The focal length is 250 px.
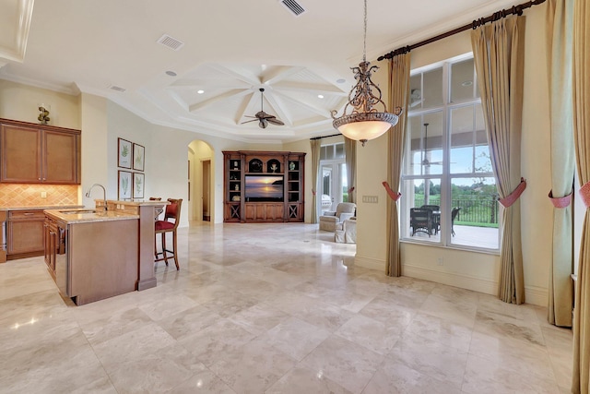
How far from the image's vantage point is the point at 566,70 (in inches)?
98.3

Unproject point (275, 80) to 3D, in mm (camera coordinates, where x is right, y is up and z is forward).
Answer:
(-470, 2756, 6039)

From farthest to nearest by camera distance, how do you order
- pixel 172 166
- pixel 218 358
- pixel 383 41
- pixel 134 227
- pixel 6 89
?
pixel 172 166 → pixel 6 89 → pixel 383 41 → pixel 134 227 → pixel 218 358

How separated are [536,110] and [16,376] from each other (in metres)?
5.21

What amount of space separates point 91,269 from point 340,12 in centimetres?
426

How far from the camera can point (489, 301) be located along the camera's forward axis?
2961 millimetres

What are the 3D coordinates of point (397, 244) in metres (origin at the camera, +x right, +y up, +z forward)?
(1.55, -0.71, 3.83)

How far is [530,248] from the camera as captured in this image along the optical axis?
115 inches

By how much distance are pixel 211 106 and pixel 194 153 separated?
12.9 feet

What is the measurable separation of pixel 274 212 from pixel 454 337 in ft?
27.2

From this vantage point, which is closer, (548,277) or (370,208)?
(548,277)

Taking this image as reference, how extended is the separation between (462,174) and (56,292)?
547 cm

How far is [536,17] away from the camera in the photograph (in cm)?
284

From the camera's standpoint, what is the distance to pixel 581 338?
1573 mm

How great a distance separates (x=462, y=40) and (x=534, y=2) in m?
0.71

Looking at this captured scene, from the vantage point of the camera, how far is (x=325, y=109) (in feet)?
25.8

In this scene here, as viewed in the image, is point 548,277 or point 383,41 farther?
point 383,41

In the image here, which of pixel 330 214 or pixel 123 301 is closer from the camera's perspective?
pixel 123 301

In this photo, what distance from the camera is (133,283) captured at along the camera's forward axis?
10.5 ft

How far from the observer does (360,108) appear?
3.05 meters

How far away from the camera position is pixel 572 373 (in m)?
1.61

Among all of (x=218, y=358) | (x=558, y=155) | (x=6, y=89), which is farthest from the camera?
(x=6, y=89)

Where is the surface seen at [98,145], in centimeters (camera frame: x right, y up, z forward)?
(-423, 111, 547)
